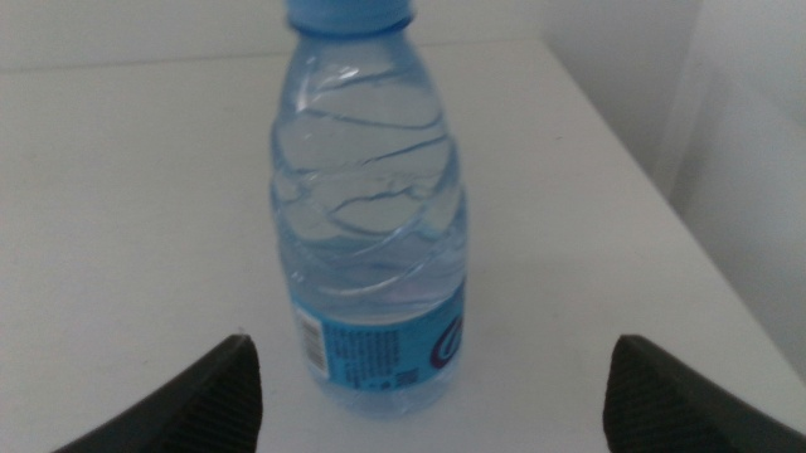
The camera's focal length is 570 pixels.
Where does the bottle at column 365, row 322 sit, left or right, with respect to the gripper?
Confirmed: left.

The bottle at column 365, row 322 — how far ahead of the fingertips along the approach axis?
That'd be 5.4 centimetres.

